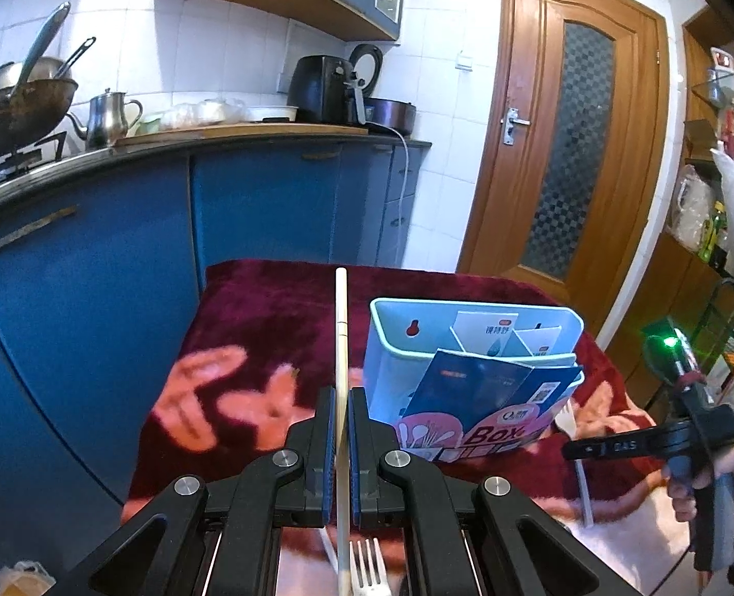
[INFO] the wooden door at (583, 130) z-depth: 40.0 inches
[INFO] the spot at (189, 377) depth estimate: 10.1 inches
[INFO] Distance (the wooden door at (583, 130), the light-blue utensil box at (387, 381)): 58.8 inches
[INFO] direct distance the spot at (543, 252)–the spot at (531, 466): 54.0 inches
[INFO] distance camera to the light-blue utensil box at (387, 381): 7.3 inches
